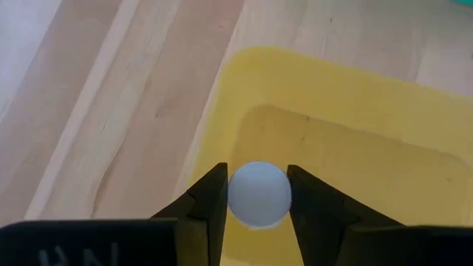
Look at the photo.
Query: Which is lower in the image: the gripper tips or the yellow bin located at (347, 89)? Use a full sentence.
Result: In the image, the gripper tips appear lower than the yellow bin located at (347, 89).
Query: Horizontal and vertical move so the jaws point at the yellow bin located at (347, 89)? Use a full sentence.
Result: The gripper is lined up with the yellow bin once it moves 7.1 centimeters right and 2.8 centimeters up.
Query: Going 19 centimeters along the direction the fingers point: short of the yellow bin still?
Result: No.
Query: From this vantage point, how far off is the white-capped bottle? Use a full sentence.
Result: The picture puts the white-capped bottle at a depth of 9.5 centimeters.
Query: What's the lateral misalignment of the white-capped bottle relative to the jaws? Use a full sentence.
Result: Laterally, the white-capped bottle lies away from the gripper tips by 0.2 centimeters left.
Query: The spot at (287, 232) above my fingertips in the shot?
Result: No.
